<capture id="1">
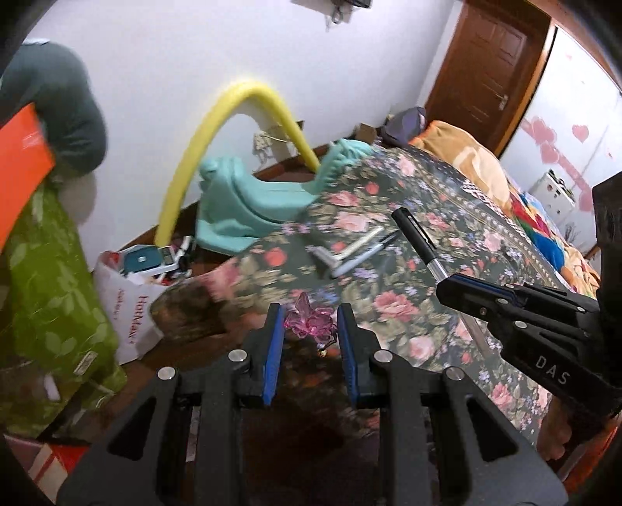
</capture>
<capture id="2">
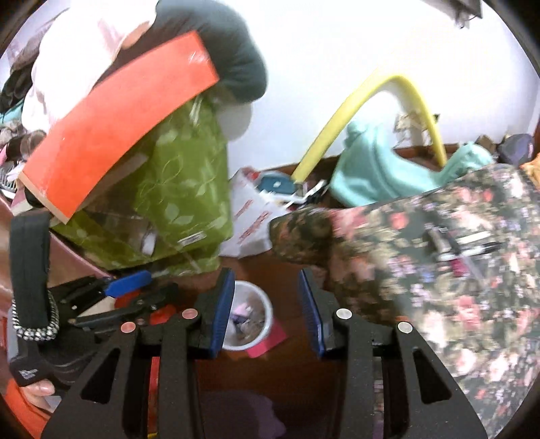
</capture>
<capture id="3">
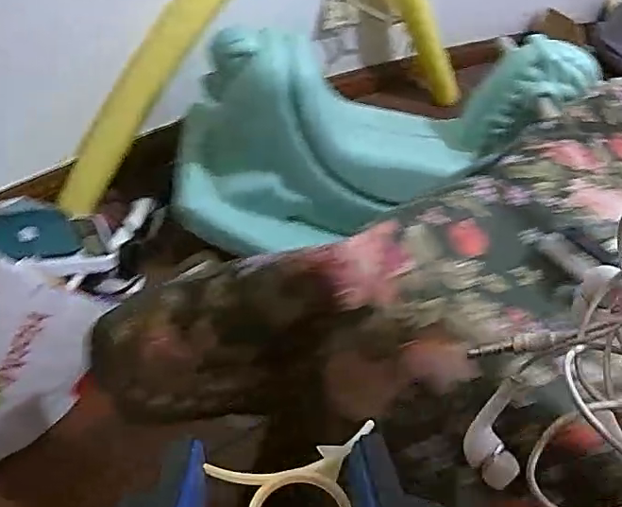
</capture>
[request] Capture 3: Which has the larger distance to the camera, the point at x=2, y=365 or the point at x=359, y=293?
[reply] point at x=2, y=365
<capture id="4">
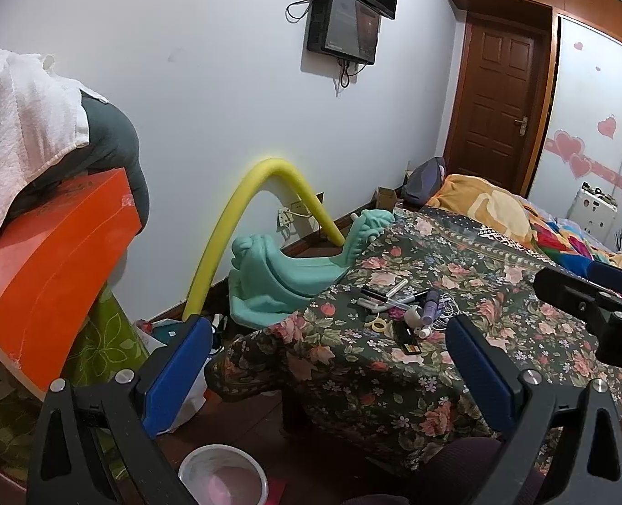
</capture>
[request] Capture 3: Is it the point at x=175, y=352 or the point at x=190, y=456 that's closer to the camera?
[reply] point at x=190, y=456
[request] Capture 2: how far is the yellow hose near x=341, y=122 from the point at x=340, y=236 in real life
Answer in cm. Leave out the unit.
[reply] 62.6
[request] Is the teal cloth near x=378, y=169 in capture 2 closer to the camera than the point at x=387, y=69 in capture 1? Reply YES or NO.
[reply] YES
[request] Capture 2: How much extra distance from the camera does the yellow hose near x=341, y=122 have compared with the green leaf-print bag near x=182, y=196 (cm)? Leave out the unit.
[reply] 35.4
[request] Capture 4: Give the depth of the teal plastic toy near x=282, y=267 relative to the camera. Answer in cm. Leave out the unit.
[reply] 90.0
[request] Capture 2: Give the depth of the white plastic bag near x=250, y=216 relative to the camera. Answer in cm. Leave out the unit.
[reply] 67.0
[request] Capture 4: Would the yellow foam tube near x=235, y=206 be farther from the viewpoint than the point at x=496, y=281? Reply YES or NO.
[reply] YES
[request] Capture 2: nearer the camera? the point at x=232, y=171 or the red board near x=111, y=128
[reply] red board near x=111, y=128
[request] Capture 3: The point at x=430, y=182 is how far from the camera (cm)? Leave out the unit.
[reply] 83.0
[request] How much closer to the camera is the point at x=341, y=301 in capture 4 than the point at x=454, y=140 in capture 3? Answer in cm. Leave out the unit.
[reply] 38.1
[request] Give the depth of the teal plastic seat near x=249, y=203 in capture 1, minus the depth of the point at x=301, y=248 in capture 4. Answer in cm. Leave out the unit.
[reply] -68.8
